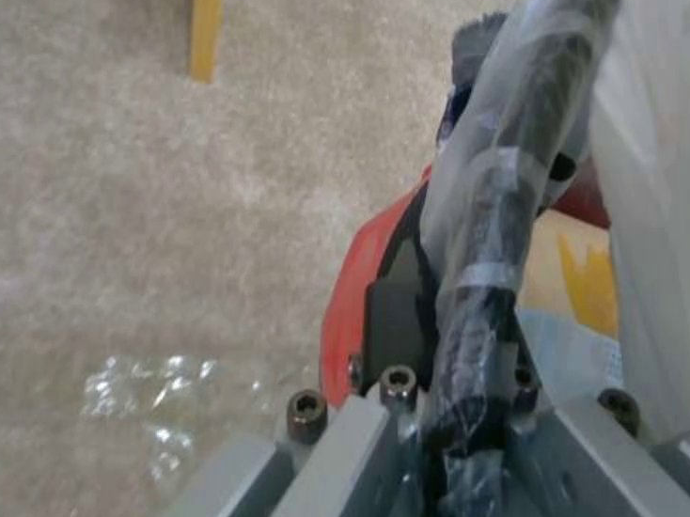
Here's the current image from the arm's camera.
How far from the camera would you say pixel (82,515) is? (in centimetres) 35.9 centimetres.
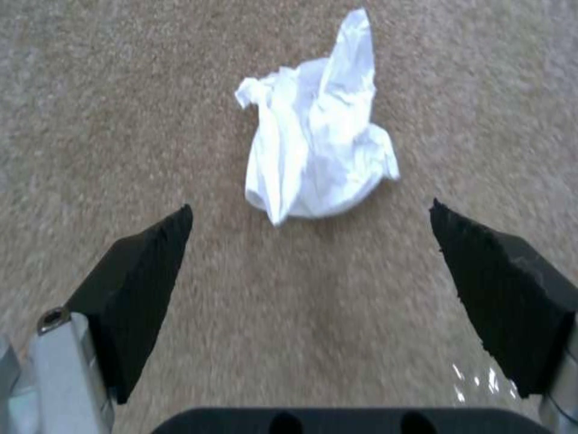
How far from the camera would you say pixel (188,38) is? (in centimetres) 15.8 centimetres.
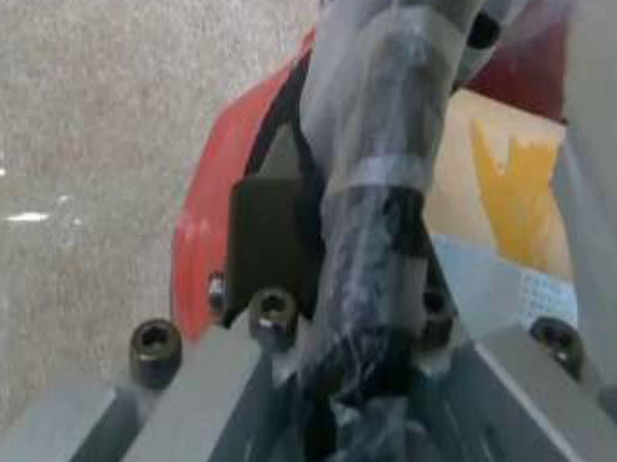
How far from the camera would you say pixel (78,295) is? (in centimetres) 38.7 centimetres.
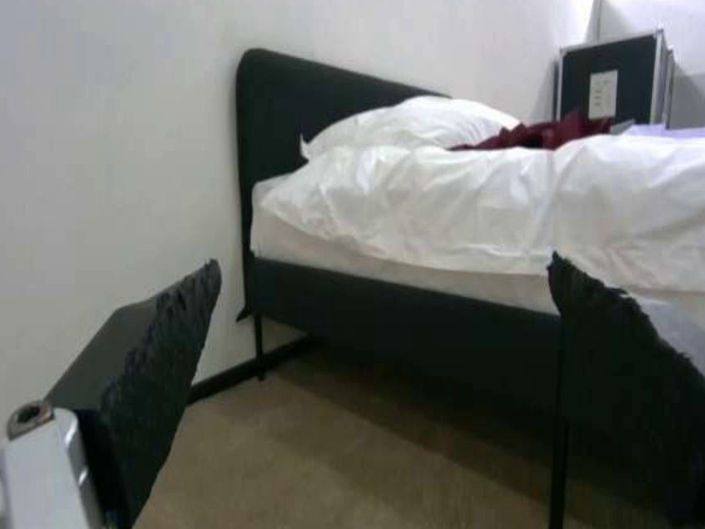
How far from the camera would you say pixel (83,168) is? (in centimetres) 96.0 centimetres.
